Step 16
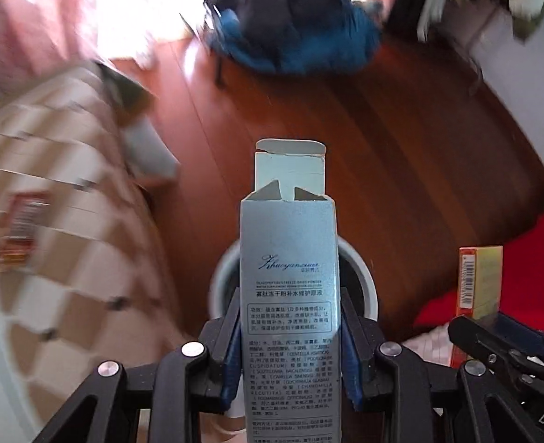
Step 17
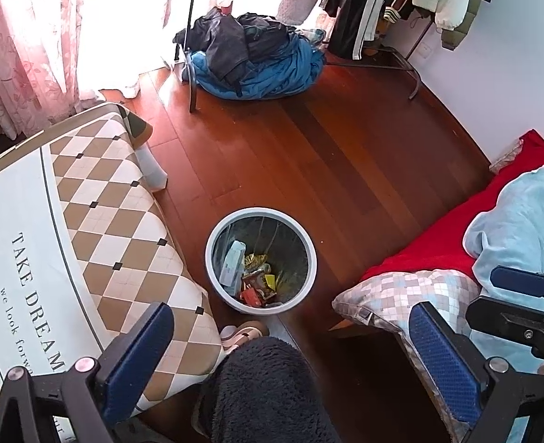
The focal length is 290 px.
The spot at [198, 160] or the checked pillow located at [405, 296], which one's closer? The checked pillow located at [405, 296]
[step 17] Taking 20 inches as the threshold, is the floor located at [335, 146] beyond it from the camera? Yes
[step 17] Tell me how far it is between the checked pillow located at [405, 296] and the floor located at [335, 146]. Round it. 33 inches
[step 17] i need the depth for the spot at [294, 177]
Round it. 42 inches
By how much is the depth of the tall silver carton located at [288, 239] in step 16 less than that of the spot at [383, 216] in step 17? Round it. 39 inches
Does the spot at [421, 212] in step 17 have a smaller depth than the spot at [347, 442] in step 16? No
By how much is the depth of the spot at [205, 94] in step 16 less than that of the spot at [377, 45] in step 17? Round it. 29 inches
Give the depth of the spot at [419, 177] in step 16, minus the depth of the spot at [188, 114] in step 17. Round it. -9 inches
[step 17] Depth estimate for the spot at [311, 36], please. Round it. 42 inches
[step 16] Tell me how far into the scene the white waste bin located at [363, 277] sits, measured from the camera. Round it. 17 inches
